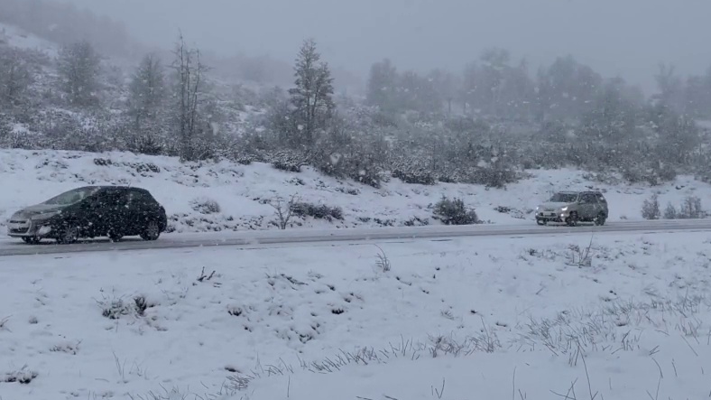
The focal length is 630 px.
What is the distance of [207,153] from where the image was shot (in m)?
30.2

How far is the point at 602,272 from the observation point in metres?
18.9

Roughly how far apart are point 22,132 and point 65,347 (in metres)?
22.7

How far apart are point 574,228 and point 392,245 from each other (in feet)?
33.3

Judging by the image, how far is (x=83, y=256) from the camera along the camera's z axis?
13.9 meters

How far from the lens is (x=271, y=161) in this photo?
31858 mm

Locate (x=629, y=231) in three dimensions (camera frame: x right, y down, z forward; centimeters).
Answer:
(1036, 116, 2469)

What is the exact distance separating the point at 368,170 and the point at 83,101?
3382cm

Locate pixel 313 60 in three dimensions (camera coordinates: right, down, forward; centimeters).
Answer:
(-276, -907, 4045)

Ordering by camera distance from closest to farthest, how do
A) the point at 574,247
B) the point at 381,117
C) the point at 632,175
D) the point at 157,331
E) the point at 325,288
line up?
1. the point at 157,331
2. the point at 325,288
3. the point at 574,247
4. the point at 632,175
5. the point at 381,117

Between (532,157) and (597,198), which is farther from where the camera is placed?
(532,157)

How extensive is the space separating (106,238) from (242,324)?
7964 mm

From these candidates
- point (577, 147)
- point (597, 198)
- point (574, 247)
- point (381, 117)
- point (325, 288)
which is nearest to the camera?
point (325, 288)

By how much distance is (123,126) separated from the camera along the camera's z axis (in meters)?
37.8

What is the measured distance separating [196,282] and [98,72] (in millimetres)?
57527

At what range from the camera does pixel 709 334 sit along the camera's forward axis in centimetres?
642

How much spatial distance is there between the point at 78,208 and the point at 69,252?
2.40 metres

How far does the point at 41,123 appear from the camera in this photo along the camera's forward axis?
3580 centimetres

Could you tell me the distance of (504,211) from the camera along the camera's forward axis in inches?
1412

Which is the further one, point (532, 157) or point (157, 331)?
point (532, 157)

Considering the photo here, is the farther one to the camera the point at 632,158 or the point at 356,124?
the point at 356,124

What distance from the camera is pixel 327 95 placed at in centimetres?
4119

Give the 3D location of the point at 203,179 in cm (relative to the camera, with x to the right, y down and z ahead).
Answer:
(-679, -93, 2764)
